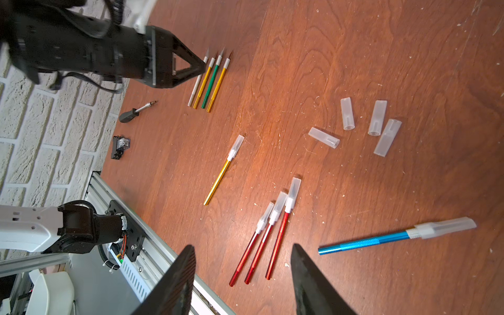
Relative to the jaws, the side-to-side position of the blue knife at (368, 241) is 140 millimetres right.
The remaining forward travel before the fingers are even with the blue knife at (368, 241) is 76 millimetres.
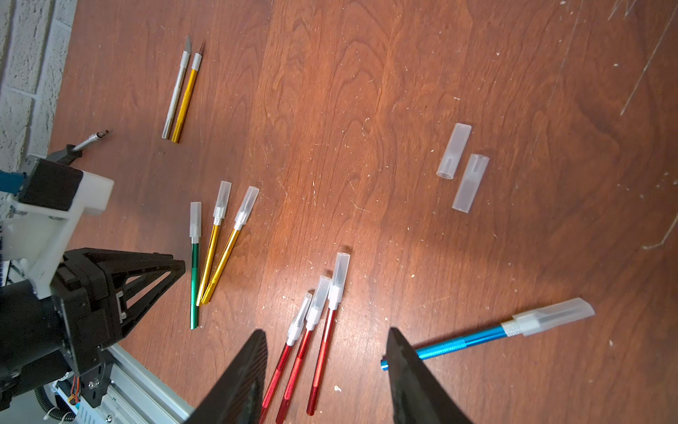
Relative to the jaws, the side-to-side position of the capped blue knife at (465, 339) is 100 millimetres right.
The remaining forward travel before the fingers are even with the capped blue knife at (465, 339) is 53 millimetres.
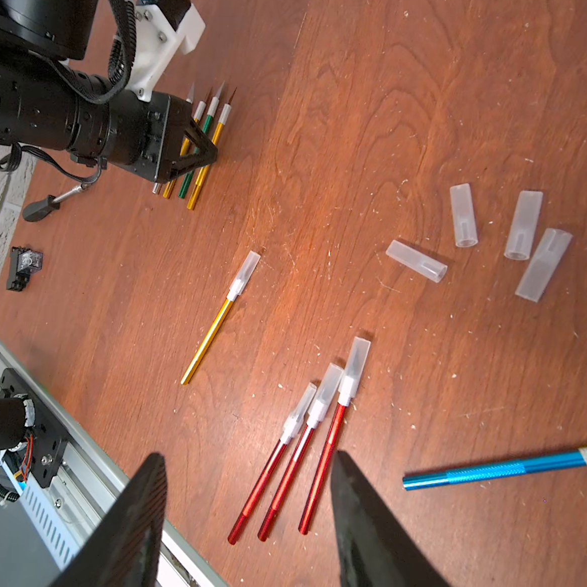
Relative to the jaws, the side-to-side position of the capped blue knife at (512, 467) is 149 millimetres right.
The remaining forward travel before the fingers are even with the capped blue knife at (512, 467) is 66 millimetres.
